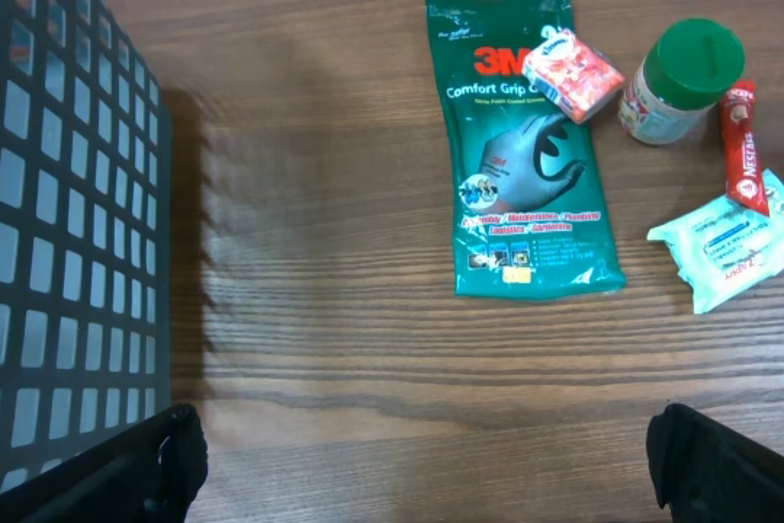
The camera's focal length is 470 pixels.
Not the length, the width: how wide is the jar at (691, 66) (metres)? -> 0.062 metres
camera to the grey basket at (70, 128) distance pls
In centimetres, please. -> 26.4 centimetres
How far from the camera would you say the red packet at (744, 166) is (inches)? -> 14.9 inches
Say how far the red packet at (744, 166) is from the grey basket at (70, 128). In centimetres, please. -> 47.1 centimetres
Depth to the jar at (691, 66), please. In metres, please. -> 0.346 metres
